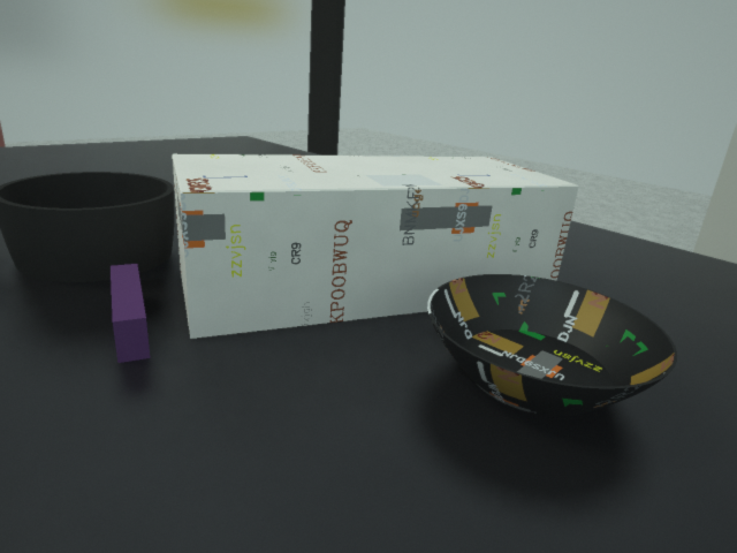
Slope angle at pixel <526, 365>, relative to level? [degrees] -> ~0°.
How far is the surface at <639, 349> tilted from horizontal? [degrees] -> ~54°.
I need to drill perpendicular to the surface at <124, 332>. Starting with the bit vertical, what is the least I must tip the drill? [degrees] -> ~90°.
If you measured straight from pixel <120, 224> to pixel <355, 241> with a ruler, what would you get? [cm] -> ~14.2 centimeters.
